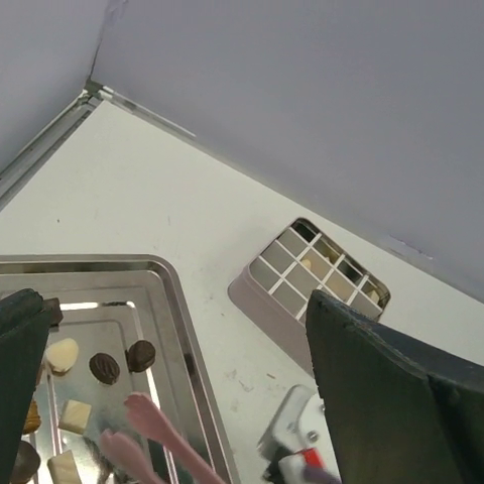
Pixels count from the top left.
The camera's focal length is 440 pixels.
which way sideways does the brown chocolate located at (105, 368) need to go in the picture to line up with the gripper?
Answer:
Right.
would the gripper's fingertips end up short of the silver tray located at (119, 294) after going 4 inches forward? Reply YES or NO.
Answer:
YES.
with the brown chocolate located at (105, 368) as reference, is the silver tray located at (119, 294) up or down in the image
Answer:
Up.
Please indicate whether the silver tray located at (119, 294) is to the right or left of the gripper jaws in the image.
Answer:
Left.
